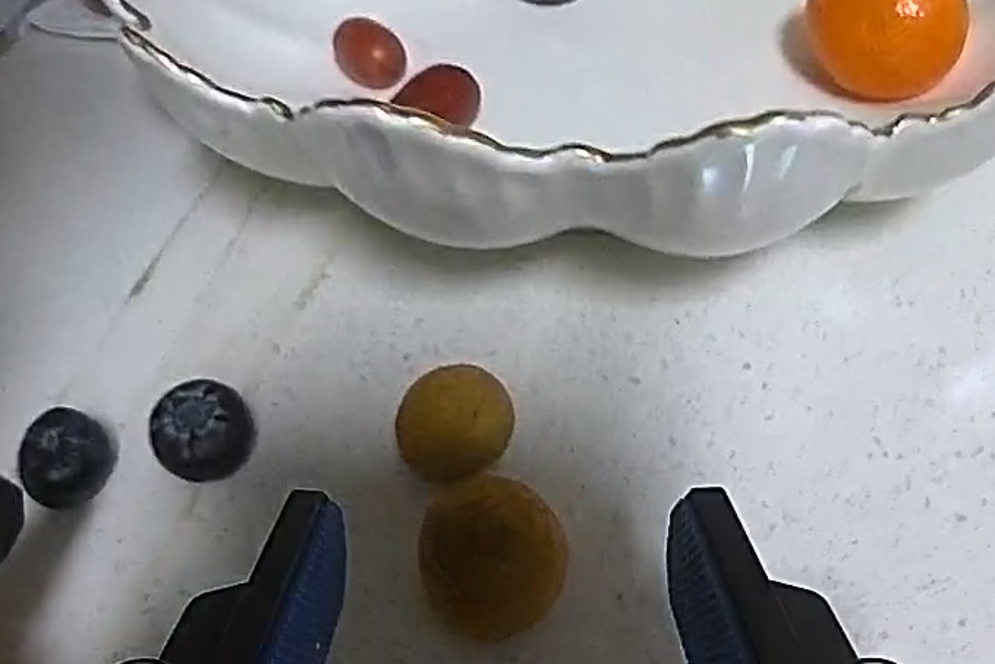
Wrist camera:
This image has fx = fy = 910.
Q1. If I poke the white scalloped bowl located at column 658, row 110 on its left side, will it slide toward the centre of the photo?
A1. no

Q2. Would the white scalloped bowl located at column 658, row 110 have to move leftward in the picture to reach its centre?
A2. yes

